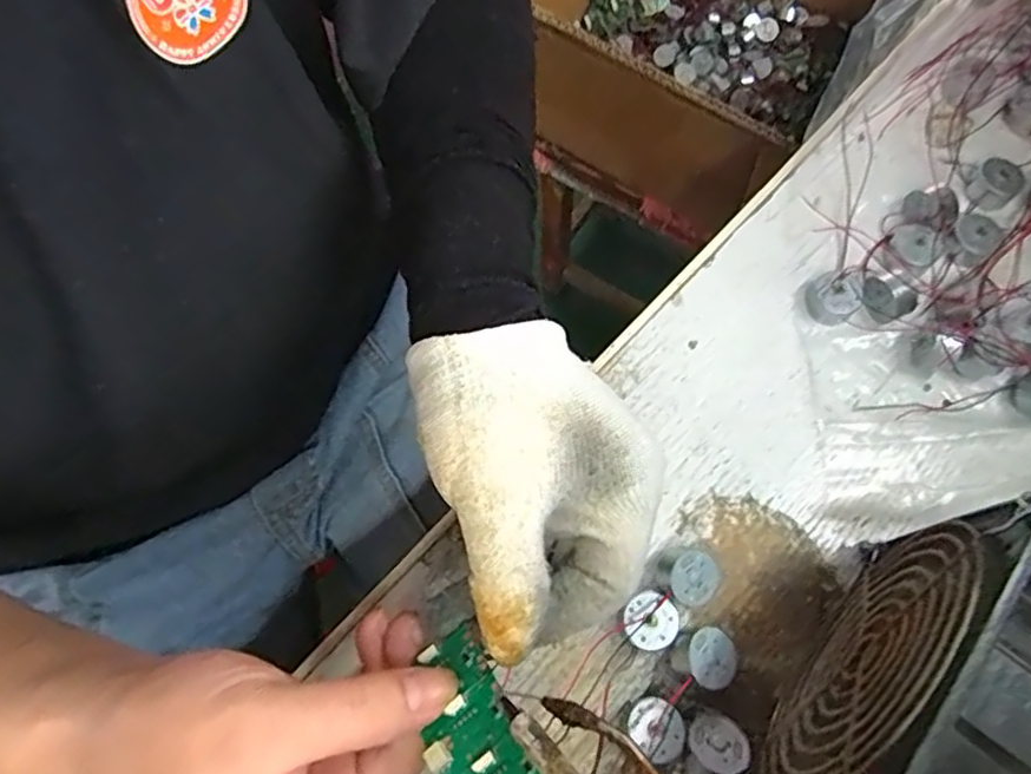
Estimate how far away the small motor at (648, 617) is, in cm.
28.6
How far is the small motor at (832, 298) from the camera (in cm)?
33.2
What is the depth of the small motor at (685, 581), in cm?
28.9
